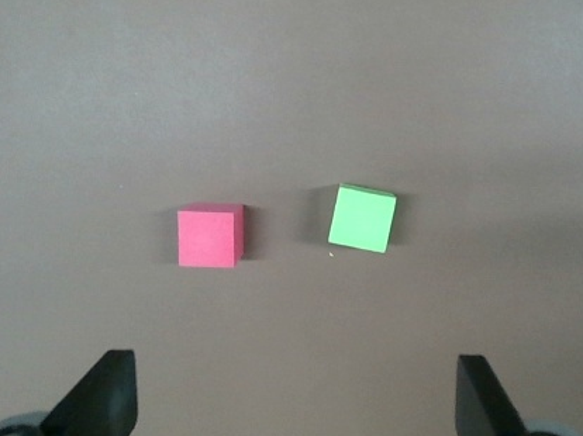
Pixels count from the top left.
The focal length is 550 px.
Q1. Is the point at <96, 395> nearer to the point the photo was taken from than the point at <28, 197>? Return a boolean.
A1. true

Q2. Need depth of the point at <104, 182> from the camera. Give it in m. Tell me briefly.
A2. I'd say 0.642 meters.

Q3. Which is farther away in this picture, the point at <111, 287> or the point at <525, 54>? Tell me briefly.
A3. The point at <111, 287> is the farther one.

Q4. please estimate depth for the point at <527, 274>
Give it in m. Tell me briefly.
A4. Approximately 0.622 meters.

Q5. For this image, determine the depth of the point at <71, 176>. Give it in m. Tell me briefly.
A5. Somewhere near 0.644 meters.

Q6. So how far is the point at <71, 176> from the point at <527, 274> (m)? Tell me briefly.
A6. About 0.540 meters.

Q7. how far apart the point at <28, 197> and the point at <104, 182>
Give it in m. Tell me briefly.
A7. Roughly 0.092 meters in a straight line.

